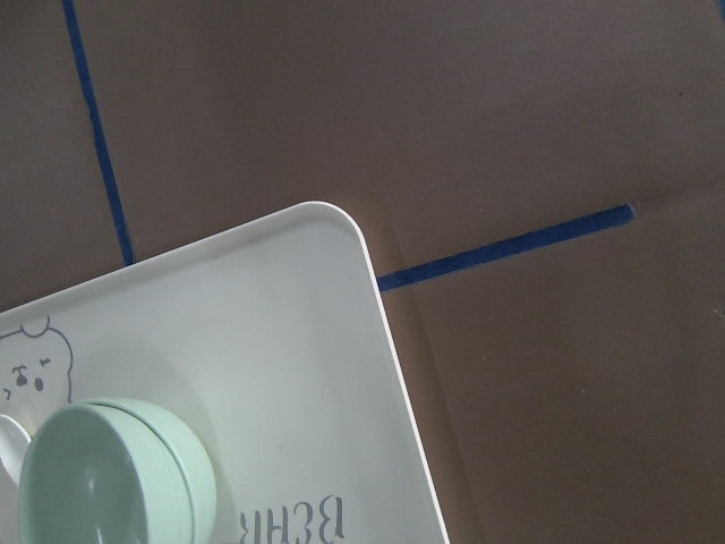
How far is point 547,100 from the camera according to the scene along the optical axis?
0.965 ft

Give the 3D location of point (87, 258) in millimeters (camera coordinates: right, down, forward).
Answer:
(-208, -9, 393)

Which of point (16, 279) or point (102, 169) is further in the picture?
point (16, 279)

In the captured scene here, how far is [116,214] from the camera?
38.6cm

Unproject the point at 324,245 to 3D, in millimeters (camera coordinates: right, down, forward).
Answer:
(-25, -16, 334)

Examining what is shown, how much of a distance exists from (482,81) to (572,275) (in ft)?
0.406

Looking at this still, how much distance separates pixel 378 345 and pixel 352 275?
4.6 centimetres

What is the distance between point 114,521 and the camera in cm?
34.8

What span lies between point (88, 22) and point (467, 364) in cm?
37.1

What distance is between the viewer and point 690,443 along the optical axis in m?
0.274

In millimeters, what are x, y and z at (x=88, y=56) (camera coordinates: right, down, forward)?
(-207, -161, 393)

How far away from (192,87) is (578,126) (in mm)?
255

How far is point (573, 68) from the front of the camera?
0.290m

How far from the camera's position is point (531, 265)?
29.8cm

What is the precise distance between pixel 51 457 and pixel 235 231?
7.20 inches

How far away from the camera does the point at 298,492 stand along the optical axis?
0.340 m

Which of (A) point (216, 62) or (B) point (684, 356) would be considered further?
(A) point (216, 62)

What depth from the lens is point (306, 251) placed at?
0.338 metres

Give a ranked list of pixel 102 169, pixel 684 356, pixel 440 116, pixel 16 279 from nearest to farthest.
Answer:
pixel 684 356 → pixel 440 116 → pixel 102 169 → pixel 16 279

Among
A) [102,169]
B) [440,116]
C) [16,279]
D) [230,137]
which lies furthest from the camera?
[16,279]

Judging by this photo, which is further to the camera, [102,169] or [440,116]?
[102,169]

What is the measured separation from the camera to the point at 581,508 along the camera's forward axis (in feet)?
0.951

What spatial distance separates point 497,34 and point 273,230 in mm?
180
